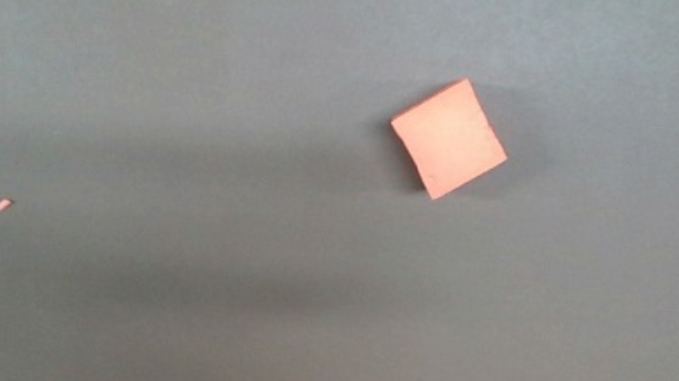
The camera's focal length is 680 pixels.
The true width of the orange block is 6.2 cm.
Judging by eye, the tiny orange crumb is 54.5 cm from the camera.
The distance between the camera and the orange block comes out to 49.8 cm.
